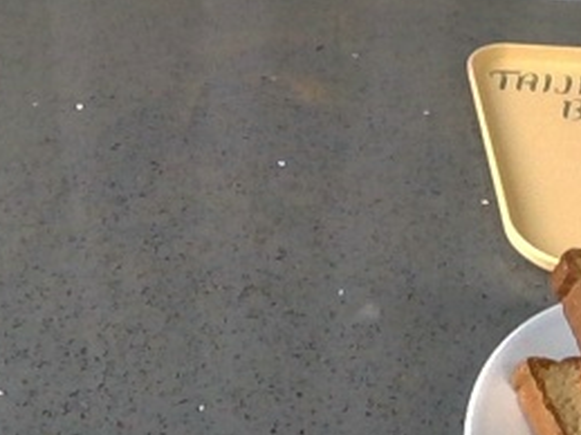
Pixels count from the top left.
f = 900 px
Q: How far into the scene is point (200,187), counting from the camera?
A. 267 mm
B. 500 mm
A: B.
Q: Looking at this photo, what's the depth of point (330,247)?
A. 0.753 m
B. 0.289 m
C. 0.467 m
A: C.
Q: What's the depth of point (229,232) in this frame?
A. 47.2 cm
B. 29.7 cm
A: A.
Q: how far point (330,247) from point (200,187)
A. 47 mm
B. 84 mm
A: B.
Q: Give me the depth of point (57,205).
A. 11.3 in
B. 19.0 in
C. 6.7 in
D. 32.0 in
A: B.
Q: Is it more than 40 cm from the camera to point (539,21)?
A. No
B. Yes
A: B.
